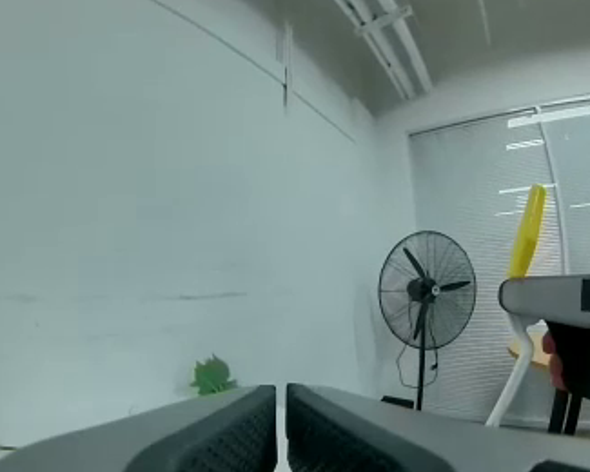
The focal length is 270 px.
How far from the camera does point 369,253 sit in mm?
2121

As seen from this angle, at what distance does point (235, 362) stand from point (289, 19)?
2.094m

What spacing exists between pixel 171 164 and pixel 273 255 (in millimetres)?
589

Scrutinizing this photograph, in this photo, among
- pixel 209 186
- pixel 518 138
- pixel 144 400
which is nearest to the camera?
pixel 144 400

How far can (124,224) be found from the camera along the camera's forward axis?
0.732 m

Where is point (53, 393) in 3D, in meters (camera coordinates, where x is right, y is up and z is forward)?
(-0.628, -0.403, 0.499)

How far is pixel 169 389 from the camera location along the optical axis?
0.765 meters

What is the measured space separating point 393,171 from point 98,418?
2593 mm

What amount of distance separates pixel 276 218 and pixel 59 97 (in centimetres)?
96.4

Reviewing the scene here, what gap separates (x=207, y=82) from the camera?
103.3 centimetres

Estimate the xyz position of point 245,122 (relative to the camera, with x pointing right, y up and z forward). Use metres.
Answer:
(-0.218, 0.518, 1.190)

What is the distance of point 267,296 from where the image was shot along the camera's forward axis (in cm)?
117.9

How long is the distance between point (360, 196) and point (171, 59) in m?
1.576

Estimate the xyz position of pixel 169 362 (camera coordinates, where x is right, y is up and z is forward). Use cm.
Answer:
(-40.5, -40.8, 78.3)

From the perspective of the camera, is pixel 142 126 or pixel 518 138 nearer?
pixel 142 126

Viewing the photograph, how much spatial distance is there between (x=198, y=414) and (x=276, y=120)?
145.5 centimetres

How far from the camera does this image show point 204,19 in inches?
40.64

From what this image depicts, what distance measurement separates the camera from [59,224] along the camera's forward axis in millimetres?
584

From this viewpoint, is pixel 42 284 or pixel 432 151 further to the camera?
pixel 432 151

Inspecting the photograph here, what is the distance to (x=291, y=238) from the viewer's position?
135.9cm

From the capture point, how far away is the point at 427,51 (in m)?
2.348

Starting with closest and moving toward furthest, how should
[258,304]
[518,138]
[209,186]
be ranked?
[209,186], [258,304], [518,138]
